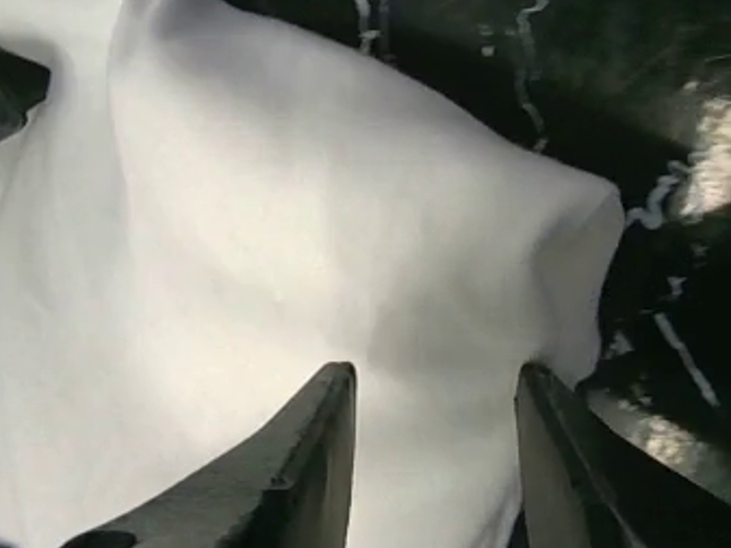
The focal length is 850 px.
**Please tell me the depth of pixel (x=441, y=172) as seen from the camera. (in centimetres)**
13.9

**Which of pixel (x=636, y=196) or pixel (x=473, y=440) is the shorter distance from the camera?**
pixel (x=636, y=196)

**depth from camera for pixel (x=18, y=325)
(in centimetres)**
26.0

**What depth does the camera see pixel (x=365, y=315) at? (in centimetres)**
15.6

